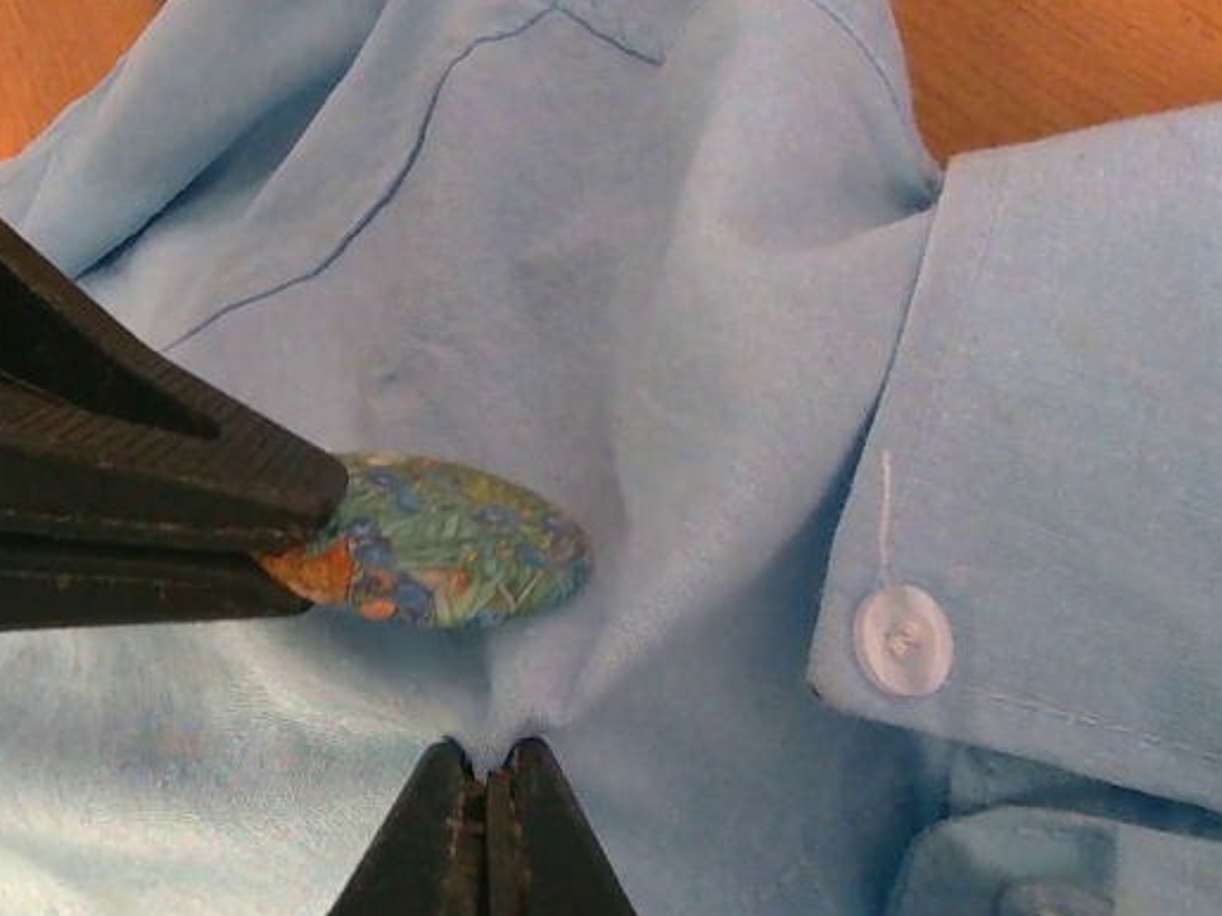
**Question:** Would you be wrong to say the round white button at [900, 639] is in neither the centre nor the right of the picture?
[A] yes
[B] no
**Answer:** A

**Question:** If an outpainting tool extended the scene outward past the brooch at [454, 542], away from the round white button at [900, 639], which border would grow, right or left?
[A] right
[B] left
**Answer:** B

